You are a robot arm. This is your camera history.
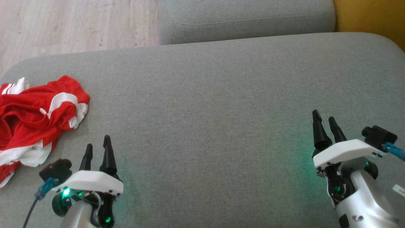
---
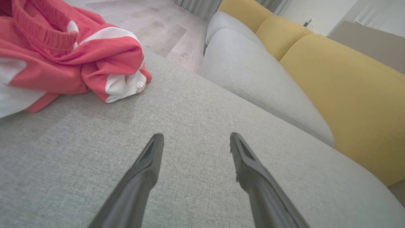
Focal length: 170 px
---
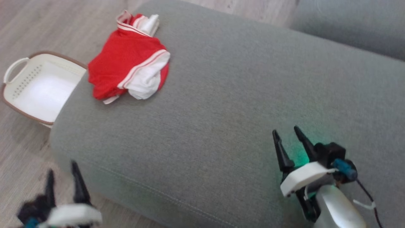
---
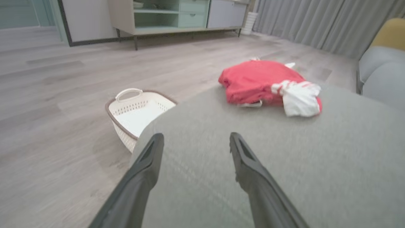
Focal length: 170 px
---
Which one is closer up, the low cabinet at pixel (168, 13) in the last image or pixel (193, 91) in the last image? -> pixel (193, 91) in the last image
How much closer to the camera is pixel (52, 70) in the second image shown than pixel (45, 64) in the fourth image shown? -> 106.0 cm
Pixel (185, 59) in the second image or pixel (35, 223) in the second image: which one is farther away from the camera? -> pixel (185, 59) in the second image
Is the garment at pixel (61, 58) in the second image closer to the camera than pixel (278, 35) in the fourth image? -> yes
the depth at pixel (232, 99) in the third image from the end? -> 36.2 cm
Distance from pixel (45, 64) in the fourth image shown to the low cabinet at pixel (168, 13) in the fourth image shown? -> 122.9 cm
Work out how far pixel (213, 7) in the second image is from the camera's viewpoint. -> 319.7 cm
